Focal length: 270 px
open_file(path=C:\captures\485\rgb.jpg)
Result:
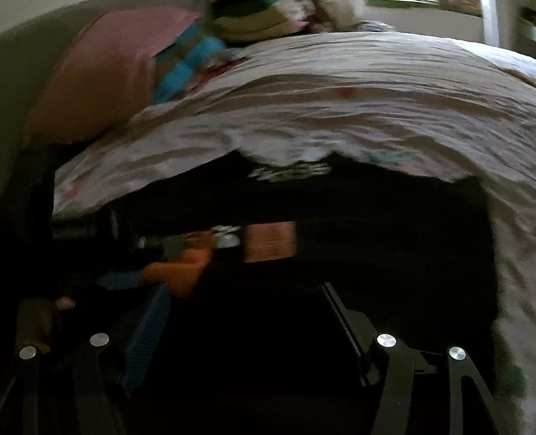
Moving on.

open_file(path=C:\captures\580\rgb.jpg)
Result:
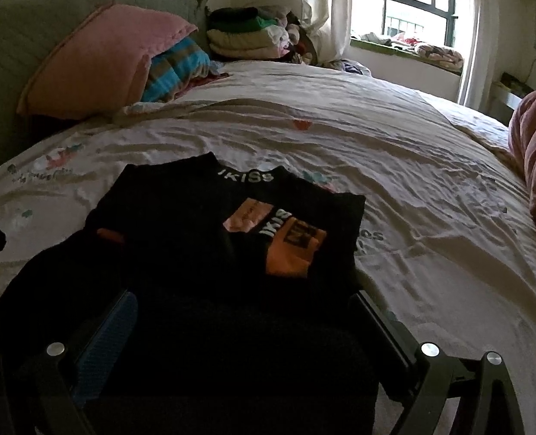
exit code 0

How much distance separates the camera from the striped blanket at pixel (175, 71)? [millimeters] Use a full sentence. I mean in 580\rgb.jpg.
Along the camera's viewing axis, the striped blanket at pixel (175, 71) is 749 millimetres out.
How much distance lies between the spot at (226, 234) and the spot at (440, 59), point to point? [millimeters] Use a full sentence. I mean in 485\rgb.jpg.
A string stretched from the spot at (226, 234) to the spot at (440, 59) would measure 919 millimetres.
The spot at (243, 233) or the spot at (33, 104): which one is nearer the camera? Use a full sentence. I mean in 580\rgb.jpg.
Of the spot at (243, 233) and the spot at (33, 104), nearest the camera position is the spot at (243, 233).
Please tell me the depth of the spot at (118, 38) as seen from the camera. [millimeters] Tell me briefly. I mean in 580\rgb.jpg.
The spot at (118, 38) is at a depth of 600 millimetres.
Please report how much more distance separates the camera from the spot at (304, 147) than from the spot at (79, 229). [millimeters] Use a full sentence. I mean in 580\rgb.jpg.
Measured from the camera, the spot at (304, 147) sits behind the spot at (79, 229) by 200 millimetres.
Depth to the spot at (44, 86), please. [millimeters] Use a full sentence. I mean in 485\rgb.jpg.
The distance between the lens and the spot at (44, 86) is 538 millimetres.
